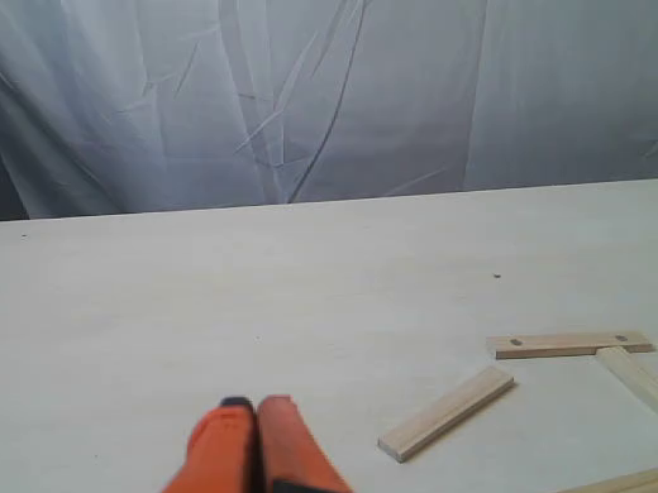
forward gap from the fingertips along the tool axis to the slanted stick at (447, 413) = 231 millimeters
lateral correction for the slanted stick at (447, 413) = right
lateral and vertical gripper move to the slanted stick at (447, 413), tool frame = right: 120 millimeters, down: 144 millimeters
